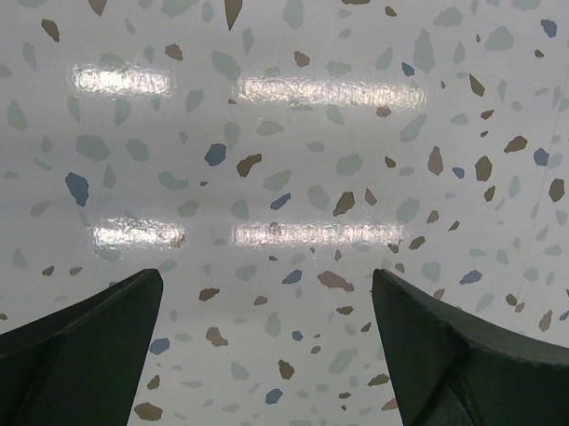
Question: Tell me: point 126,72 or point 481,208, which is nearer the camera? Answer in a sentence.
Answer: Pretty sure it's point 126,72.

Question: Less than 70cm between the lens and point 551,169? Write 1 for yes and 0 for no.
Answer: 1

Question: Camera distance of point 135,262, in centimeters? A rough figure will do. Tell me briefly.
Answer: Depth: 25cm.

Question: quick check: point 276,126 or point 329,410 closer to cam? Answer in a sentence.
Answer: Pretty sure it's point 276,126.

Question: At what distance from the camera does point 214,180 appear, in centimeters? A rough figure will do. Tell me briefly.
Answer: Somewhere near 24cm.

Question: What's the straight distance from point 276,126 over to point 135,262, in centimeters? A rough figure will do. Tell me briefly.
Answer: About 13cm, straight-line.

